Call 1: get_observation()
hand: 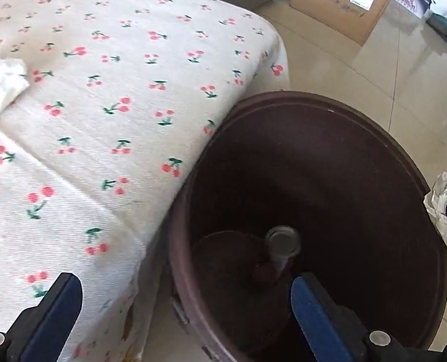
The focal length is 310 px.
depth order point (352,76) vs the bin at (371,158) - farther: point (352,76)
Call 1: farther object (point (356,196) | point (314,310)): point (356,196)
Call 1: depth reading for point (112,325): 14.0cm
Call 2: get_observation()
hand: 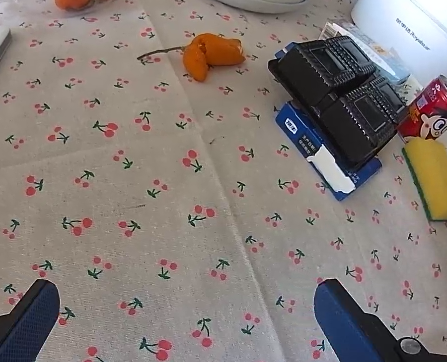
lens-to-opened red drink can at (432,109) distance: 26.5cm
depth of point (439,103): 25.5cm
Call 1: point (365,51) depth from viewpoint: 104.4cm
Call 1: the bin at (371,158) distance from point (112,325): 28.2cm
